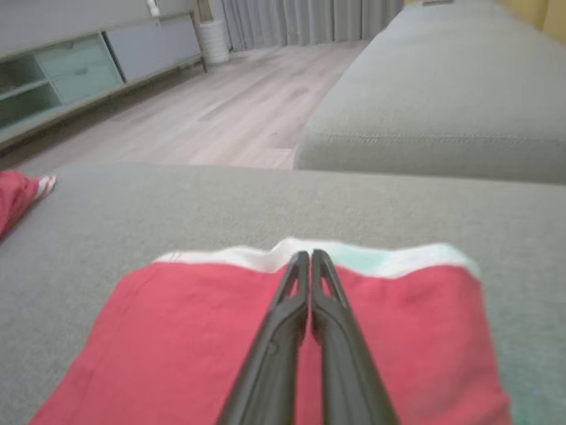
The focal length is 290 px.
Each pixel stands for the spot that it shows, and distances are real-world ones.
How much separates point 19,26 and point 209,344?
257.2 centimetres

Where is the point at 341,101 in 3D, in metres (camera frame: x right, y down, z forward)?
(0.104, -0.195, 0.522)

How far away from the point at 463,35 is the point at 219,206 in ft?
2.757

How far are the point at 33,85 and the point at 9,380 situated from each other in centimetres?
208.4

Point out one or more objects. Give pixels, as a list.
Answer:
- white band (376, 260)

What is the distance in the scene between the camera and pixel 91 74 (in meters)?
1.932

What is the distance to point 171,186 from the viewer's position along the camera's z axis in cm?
31.7

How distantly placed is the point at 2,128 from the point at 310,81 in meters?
1.766

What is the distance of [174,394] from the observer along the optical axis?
103 millimetres

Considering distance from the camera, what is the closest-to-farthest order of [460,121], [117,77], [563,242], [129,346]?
[129,346], [563,242], [460,121], [117,77]

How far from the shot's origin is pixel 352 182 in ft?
0.868

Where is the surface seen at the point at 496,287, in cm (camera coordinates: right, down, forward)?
(11.1, 3.9, 14.0)

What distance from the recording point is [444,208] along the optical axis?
20.6 cm

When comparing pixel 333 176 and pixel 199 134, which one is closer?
pixel 333 176

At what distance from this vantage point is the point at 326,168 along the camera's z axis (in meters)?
0.476

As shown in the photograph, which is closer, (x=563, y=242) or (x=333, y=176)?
(x=563, y=242)

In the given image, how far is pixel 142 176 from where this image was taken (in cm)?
35.6

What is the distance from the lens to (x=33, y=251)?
0.831 feet
